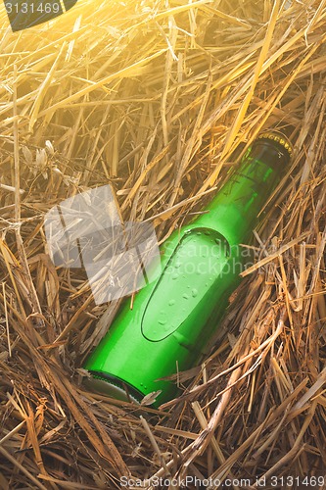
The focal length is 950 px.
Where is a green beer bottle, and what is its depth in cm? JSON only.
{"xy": [188, 284], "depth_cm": 78.2}
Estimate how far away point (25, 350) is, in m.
0.734
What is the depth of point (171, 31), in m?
0.784
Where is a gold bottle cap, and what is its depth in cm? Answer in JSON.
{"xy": [278, 139], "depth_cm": 80.0}
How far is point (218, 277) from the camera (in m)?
0.793
